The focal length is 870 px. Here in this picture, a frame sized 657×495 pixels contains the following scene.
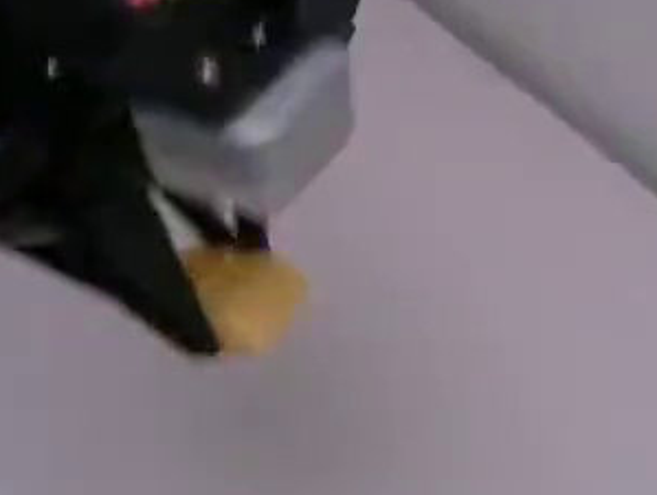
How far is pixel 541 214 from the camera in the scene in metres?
0.55

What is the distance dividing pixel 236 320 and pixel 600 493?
0.711ft

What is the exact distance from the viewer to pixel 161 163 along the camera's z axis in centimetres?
23.5

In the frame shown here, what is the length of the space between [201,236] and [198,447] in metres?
0.16

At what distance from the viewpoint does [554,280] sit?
50.7 centimetres

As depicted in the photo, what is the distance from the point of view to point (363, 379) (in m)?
0.46

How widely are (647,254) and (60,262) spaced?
0.38 metres

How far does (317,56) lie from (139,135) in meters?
0.06

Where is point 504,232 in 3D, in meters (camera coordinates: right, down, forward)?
(0.112, -0.010, 0.540)

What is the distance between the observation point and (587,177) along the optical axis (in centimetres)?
57.7

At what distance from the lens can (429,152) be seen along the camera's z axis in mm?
604

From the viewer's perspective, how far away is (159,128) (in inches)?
8.76

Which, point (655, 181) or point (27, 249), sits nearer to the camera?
point (27, 249)

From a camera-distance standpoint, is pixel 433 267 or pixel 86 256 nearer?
pixel 86 256

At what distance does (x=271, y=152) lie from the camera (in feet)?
0.67

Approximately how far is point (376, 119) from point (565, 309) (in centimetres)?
22.0

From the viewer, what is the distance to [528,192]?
568 millimetres

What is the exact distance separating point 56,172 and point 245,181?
5.9cm

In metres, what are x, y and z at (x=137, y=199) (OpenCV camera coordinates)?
(-0.053, -0.014, 0.248)

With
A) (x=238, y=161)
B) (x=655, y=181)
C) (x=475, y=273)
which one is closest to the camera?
(x=238, y=161)

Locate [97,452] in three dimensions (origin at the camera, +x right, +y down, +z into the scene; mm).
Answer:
(-113, 101, 442)

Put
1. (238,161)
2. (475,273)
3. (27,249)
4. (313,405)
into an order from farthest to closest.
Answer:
(475,273) → (313,405) → (27,249) → (238,161)

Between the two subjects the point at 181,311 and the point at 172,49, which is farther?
the point at 181,311
